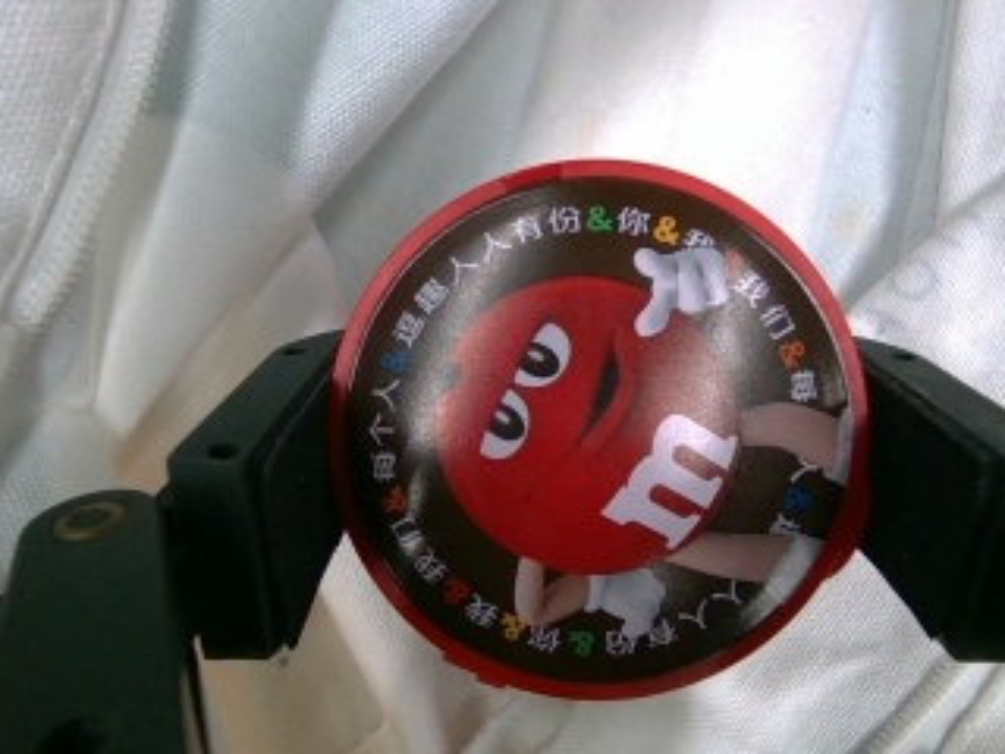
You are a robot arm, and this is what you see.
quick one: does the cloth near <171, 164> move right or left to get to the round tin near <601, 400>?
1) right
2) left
1
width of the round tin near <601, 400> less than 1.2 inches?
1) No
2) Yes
1
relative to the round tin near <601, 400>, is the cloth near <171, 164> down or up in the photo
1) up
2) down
1
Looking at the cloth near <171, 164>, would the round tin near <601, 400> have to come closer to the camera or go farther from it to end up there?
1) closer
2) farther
2
